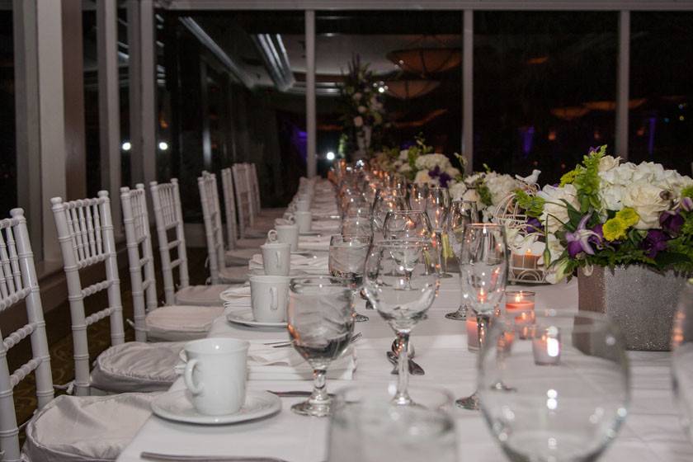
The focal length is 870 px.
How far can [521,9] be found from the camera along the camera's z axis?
28.5 ft

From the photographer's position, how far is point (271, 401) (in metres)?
1.18

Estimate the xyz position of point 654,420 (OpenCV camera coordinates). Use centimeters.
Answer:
(40, 25, 114)

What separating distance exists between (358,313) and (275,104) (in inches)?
297

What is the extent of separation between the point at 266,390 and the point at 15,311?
390cm

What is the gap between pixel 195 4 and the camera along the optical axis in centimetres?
863

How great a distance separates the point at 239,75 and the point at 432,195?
7.03m

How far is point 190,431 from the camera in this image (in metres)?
1.09

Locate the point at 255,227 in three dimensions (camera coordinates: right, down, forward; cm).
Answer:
(-61, -2, 589)

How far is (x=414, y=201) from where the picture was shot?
2.75m

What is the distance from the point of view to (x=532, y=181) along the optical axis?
2121 mm

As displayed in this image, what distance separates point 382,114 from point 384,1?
119cm

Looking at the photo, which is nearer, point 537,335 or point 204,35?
point 537,335

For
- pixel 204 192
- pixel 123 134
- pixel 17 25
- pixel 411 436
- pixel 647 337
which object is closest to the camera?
pixel 411 436

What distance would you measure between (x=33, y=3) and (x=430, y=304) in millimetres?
4928

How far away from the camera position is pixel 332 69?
9.05 m

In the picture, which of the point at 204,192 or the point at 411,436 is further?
the point at 204,192

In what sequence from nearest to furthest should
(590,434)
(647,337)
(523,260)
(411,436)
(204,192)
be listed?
(411,436) < (590,434) < (647,337) < (523,260) < (204,192)

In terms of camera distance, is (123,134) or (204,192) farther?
(123,134)

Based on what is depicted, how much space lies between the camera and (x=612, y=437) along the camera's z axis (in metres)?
0.66

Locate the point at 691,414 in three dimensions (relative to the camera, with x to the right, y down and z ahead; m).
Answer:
(0.29, 0.15, 0.72)

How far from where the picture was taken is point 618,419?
0.66 m

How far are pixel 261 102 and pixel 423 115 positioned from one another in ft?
5.69
